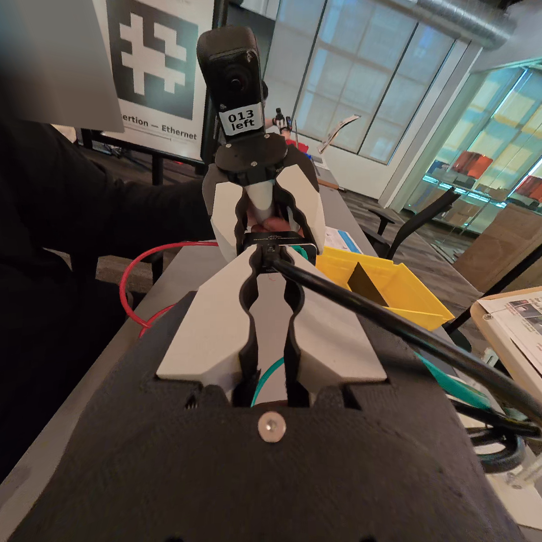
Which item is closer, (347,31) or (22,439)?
(22,439)

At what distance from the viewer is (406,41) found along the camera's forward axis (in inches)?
150.20

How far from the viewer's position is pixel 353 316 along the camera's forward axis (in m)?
0.083

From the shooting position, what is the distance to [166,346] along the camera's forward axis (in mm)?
71

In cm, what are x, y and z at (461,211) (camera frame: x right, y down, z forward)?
(388.5, -120.5, 463.3)

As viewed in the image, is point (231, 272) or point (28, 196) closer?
point (231, 272)

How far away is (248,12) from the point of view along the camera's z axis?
269.7cm

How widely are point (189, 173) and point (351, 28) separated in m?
3.685

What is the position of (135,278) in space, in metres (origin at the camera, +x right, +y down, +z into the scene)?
(-0.866, 0.048, 1.453)

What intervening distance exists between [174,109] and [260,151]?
0.398m

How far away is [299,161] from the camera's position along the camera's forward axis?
214mm

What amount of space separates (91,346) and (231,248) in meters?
0.328

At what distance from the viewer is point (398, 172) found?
4809 mm

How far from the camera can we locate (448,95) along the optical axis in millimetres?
3934

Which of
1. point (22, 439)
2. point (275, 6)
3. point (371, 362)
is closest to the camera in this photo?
point (371, 362)

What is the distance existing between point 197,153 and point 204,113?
85 millimetres

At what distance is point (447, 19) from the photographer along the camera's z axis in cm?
317.3

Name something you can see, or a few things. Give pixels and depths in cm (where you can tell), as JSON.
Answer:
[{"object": "black cord", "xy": [381, 316]}, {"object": "table", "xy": [179, 272], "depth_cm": 51.7}, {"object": "switch", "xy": [278, 239]}]
